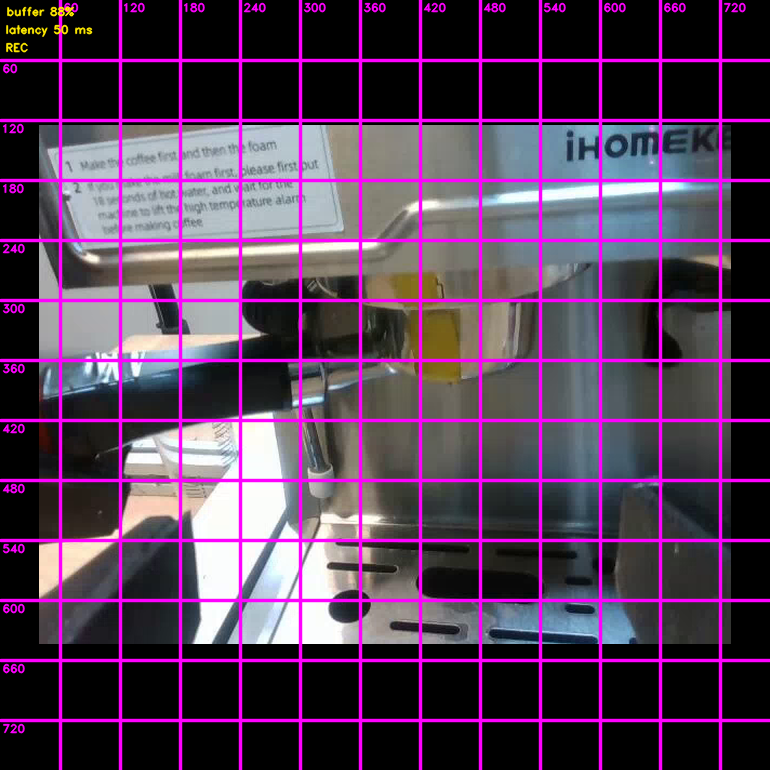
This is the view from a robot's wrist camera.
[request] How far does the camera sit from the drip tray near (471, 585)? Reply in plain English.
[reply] Its depth is about 29.9 cm.
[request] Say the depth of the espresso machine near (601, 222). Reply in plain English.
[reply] 14.5 cm or so.
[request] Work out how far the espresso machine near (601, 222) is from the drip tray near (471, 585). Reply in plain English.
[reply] Close to 19.8 cm.
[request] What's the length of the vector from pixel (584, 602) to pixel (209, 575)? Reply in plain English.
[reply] It's about 17.9 cm.
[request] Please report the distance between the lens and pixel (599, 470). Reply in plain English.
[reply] Close to 30.5 cm.
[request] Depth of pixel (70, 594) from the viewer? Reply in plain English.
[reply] 7.5 cm, roughly.
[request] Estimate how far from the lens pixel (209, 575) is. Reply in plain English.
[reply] Roughly 33.0 cm from the viewpoint.
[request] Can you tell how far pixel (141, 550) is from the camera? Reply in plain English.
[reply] Its depth is about 8.5 cm.
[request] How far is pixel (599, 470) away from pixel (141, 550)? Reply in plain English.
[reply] Just about 25.4 cm.
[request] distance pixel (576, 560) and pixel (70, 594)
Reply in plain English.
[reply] Roughly 26.4 cm.
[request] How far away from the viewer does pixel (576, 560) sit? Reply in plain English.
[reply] Its depth is about 30.4 cm.
